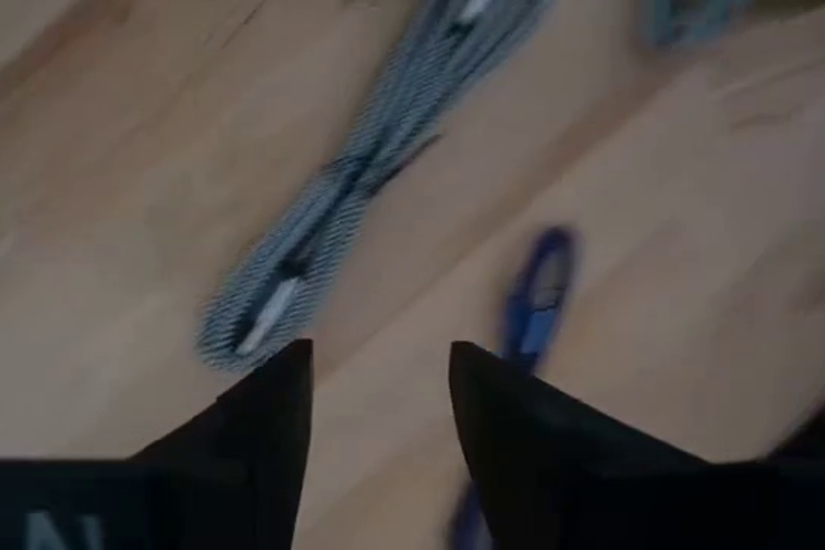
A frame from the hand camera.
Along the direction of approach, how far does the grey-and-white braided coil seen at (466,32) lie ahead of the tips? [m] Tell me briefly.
Roughly 0.079 m ahead of the tips.
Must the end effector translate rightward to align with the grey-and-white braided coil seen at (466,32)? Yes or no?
yes
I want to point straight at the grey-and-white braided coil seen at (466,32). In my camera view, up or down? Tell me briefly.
Up, toward the grey-and-white braided coil seen at (466,32).
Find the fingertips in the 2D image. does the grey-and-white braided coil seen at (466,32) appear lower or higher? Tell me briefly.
The grey-and-white braided coil seen at (466,32) is higher in the 2D image.
